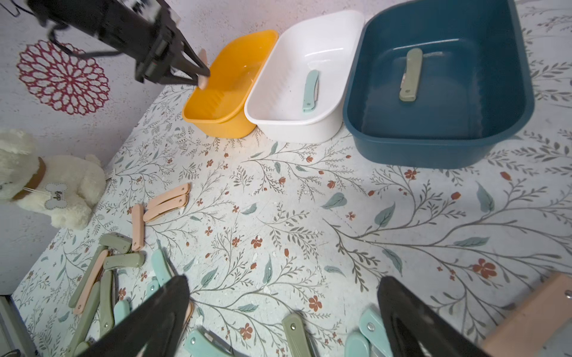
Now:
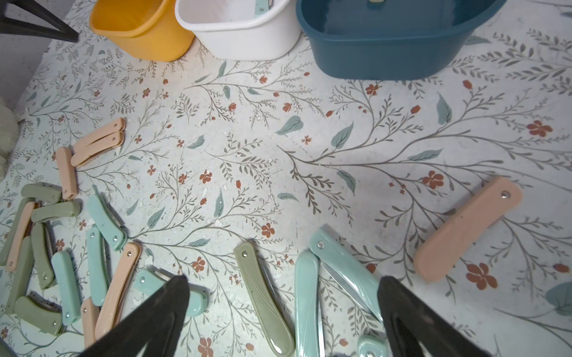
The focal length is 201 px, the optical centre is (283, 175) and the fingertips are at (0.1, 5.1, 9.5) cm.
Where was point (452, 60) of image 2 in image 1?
[487, 154]
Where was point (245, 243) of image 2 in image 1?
[293, 315]
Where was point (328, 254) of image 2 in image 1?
[379, 338]
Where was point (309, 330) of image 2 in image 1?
out of view
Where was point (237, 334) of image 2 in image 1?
out of view
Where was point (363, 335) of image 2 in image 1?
out of view
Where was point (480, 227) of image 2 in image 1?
[548, 329]
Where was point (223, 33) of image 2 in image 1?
[281, 126]
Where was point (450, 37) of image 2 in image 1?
[481, 145]
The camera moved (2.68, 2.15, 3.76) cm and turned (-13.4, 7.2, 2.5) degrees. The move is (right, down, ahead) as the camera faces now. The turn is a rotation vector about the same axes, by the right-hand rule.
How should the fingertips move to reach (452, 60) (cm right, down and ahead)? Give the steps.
Same point in image 1: (487, 154)
Lens distortion: small, but non-square pixels can throw off triangulation
Estimated depth ≈ 20.4 cm
Right of the camera ≈ 17.3 cm
Down from the camera ≈ -10.9 cm
Offset = (right, down, depth) − fingertips = (17.3, -10.9, 20.4) − (0.1, 5.1, 9.5) = (17.2, -16.0, 10.9) cm
Between the fingers? no
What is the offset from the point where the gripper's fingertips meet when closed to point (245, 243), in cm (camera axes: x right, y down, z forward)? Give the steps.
Same point in image 1: (293, 315)
Lens distortion: small
Corrected for the turn = (293, 315) rotated by (13.4, -7.2, -2.5) degrees = (272, 254)
Shift in x = 272 − 245 = 27 px
Pixels from centre = 272 − 283 = -11 px
Depth = (focal length × move right − pixels from centre × move ahead) / shift = (201 × 2.68 − (-11) × 3.76) / 27 = (538.68 − (-41.36)) / 27 = 580.04 / 27 = 21.5 cm
Right of the camera ≈ -4.0 cm
Down from the camera ≈ 6.9 cm
Offset = (right, down, depth) − fingertips = (-4.0, 6.9, 21.5) − (0.1, 5.1, 9.5) = (-4.1, 1.8, 12.0) cm
Between the fingers? no
